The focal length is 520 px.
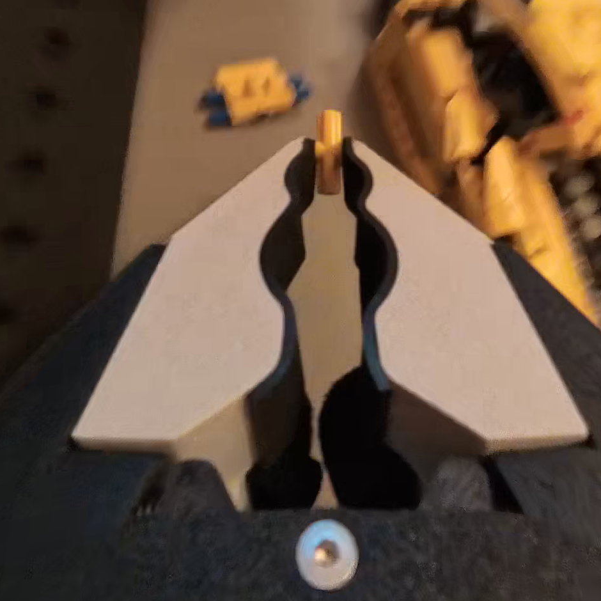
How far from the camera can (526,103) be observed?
0.17 meters

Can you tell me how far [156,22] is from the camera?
0.19 meters

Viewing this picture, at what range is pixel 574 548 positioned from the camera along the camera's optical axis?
0.05 m

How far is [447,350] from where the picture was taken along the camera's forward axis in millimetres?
77

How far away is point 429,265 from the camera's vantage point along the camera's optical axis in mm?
90

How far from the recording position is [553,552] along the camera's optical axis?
0.05m

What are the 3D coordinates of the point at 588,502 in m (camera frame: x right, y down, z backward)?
(0.032, 0.021, -0.061)

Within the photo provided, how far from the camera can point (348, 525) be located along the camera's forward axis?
0.06 m

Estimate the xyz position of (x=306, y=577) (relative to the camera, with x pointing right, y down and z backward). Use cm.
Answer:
(0.1, 2.5, -5.5)

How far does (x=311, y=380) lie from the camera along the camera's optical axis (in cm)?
18.8

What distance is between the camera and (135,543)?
58 millimetres
